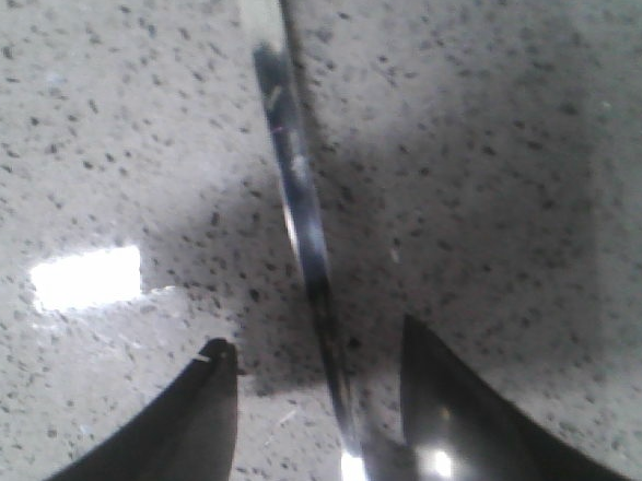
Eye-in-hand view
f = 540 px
The point at column 610, row 387 is at a depth of 13.5 cm.
The point at column 186, row 370 sits 9.8 cm from the camera.
The z-distance from the camera to the point at column 557, row 37 is 11.5 cm.
The point at column 556, row 121 lies at roughly 11.9 cm from the camera.
